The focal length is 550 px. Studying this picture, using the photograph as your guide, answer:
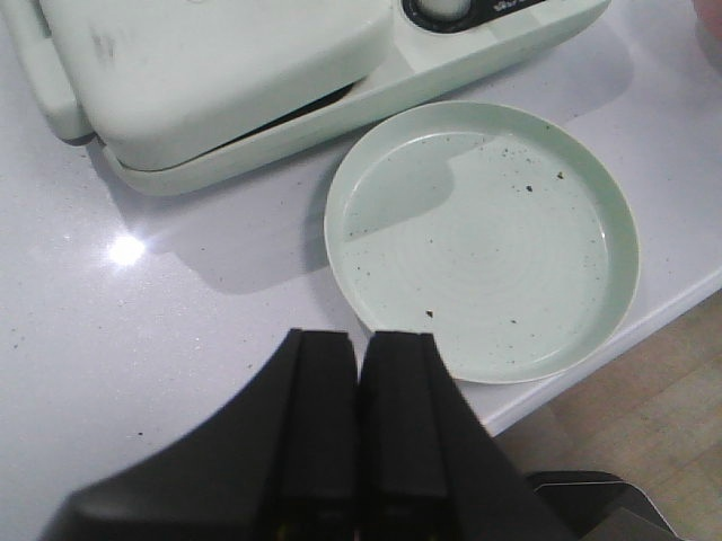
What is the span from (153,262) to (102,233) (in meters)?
0.037

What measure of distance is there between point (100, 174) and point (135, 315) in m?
0.099

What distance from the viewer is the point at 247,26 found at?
27.4 centimetres

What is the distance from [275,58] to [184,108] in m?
0.050

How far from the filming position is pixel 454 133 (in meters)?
0.376

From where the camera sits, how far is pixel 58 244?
13.03 inches

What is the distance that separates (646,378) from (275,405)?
3.834ft

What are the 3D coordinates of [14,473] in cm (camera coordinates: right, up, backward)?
(-17.2, -11.2, -27.7)

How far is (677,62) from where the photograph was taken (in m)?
0.424

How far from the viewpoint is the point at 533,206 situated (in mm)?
359

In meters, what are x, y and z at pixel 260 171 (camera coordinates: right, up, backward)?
(-0.066, 0.049, -0.360)

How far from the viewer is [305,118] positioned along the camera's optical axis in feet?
1.000

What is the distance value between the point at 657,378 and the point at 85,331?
3.540 ft

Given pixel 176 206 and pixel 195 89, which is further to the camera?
pixel 176 206

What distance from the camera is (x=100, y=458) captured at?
0.930 ft

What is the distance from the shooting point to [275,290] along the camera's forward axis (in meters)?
0.328

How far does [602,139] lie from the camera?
38.9 centimetres

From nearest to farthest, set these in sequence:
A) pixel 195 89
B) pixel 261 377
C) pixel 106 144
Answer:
pixel 261 377
pixel 195 89
pixel 106 144

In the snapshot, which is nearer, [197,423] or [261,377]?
[261,377]

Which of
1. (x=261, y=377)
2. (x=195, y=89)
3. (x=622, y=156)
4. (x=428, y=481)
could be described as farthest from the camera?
(x=622, y=156)

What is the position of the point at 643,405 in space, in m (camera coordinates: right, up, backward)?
(0.532, -0.298, -1.060)

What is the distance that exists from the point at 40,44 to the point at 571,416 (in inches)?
40.41
